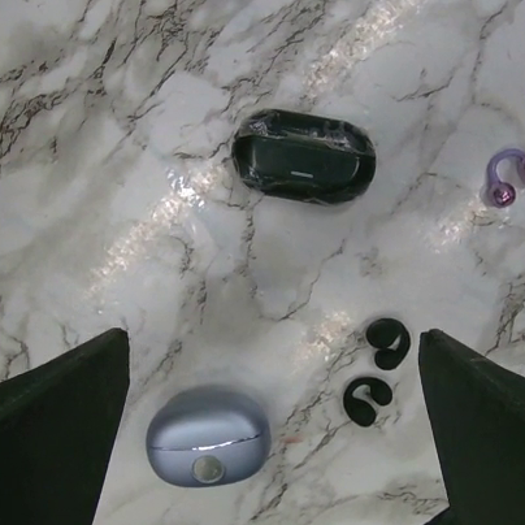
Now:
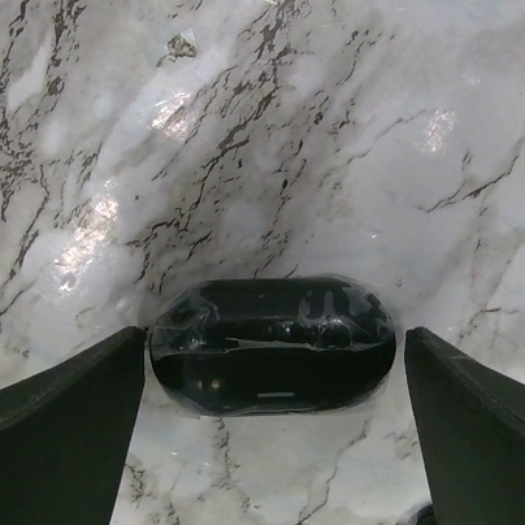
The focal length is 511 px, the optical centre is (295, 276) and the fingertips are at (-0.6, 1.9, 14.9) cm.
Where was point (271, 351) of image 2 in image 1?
[304, 143]
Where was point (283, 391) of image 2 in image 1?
[307, 173]
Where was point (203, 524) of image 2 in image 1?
[221, 302]
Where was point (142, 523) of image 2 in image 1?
[181, 292]
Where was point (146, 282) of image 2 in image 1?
[227, 113]
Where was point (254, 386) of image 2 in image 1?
[290, 166]
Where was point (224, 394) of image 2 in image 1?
[271, 168]
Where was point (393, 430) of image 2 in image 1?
[360, 251]
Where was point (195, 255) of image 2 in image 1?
[260, 102]
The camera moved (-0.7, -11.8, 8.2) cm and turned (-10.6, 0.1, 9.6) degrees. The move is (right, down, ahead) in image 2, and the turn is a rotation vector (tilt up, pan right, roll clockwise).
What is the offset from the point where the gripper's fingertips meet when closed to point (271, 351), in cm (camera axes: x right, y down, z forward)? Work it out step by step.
In image 1: (304, 143)
Lens distortion: small
Without the rotation = (304, 143) rotated by (10.6, -0.1, -9.6) degrees = (272, 37)
Parallax in y = 37 - 351 = -314 px
Pixels from centre = 37 - 276 = -239 px
Depth = (focal length × move down - pixels from centre × move ahead) / parallax = (511 × (-11.8) - (-239) × 8.2) / (-314) = (-6029.8 - (-1959.8)) / (-314) = -4070 / (-314) = 13.0 cm
Right of the camera = (x - centre x) × depth / focal length = (271 - 295) × 13.0 / 511 = -0.6 cm
Down from the camera = (y - centre y) × depth / focal length = (351 - 276) × 13.0 / 511 = 1.9 cm
Offset = (right, down, depth) - fingertips = (-0.6, 1.9, 13.0) - (-0.6, 1.9, 14.9) = (0.0, 0.0, -1.9) cm
Between the fingers? maybe
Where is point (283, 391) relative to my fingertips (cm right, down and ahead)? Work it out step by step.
In image 1: (307, 173)
Lens distortion: small
Without the rotation = (307, 173) rotated by (10.6, -0.1, -9.6) degrees = (280, 70)
Parallax in y = 70 - 391 = -321 px
Pixels from centre = 70 - 276 = -206 px
Depth = (focal length × move down - pixels from centre × move ahead) / parallax = (511 × (-11.8) - (-206) × 8.2) / (-321) = (-6029.8 - (-1689.2)) / (-321) = -4340.6 / (-321) = 13.5 cm
Right of the camera = (x - centre x) × depth / focal length = (283 - 295) × 13.5 / 511 = -0.3 cm
Down from the camera = (y - centre y) × depth / focal length = (391 - 276) × 13.5 / 511 = 3.0 cm
Offset = (right, down, depth) - fingertips = (-0.3, 3.0, 13.5) - (-0.6, 1.9, 14.9) = (0.3, 1.1, -1.4) cm
Between the fingers? yes
